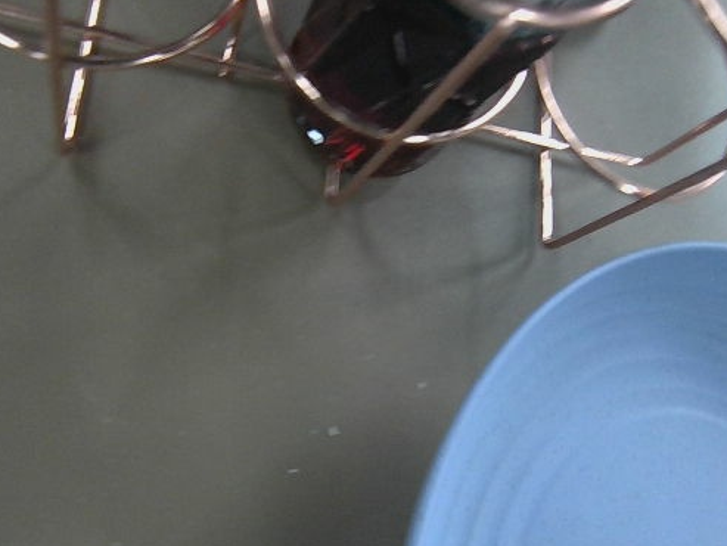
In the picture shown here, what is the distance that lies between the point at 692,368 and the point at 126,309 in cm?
18.2

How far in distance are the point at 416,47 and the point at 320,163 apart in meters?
0.087

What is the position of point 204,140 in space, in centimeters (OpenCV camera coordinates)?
(-5.5, -4.5, 23.8)

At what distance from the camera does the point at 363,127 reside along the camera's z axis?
0.637 feet

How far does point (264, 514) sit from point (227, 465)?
20mm

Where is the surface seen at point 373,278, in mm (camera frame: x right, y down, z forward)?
(4, 2, 247)

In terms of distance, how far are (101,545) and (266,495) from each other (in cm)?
5.1

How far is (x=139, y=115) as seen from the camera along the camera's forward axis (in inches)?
9.13

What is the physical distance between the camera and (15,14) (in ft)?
0.735

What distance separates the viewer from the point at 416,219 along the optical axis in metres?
0.259

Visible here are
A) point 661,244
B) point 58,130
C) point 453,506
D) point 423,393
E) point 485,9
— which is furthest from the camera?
point 661,244

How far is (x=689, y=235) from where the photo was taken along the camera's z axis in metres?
0.306

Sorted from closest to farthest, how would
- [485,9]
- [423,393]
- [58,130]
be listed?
[485,9] → [58,130] → [423,393]

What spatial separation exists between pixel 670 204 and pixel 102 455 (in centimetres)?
25.1

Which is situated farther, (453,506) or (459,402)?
(459,402)

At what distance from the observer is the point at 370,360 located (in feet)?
0.785

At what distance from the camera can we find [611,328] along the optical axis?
0.674 ft

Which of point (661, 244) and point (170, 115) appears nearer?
point (170, 115)

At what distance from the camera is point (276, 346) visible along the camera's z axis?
22.9 centimetres

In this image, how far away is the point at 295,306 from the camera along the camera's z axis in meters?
0.235

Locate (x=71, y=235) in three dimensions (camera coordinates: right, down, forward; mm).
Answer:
(-92, -12, 215)

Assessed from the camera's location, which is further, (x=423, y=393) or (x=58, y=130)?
(x=423, y=393)
